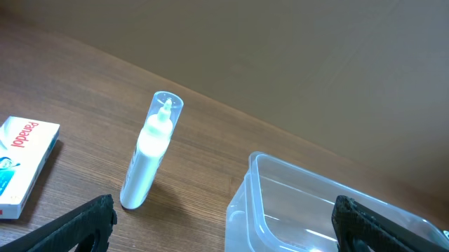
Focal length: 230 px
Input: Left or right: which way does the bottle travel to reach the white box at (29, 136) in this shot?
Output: left
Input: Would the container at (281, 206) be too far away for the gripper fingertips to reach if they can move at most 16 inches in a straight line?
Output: no
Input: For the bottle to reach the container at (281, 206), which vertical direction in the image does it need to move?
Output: down
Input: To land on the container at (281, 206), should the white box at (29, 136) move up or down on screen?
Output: down
